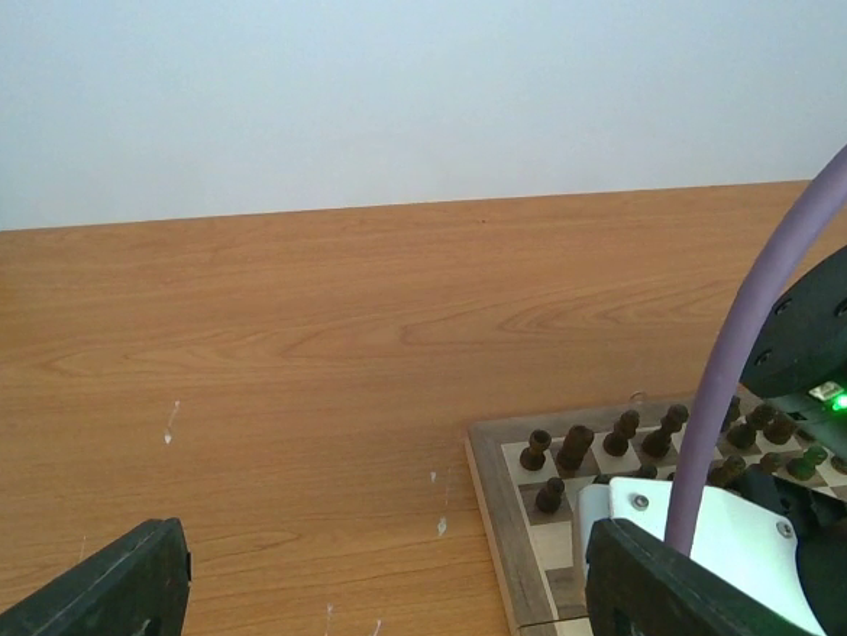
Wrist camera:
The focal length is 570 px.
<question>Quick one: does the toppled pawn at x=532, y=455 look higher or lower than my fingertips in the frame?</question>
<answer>Higher.</answer>
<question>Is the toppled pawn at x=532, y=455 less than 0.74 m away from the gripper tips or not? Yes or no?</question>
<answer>Yes.</answer>
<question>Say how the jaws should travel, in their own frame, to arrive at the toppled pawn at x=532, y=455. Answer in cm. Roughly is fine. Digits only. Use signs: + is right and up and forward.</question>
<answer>10, -16, 25</answer>
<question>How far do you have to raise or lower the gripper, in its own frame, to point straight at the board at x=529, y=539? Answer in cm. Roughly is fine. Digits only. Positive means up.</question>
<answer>-19</answer>
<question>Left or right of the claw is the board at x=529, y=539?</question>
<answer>right</answer>
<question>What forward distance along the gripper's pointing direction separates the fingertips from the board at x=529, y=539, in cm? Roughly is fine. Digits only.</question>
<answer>21</answer>
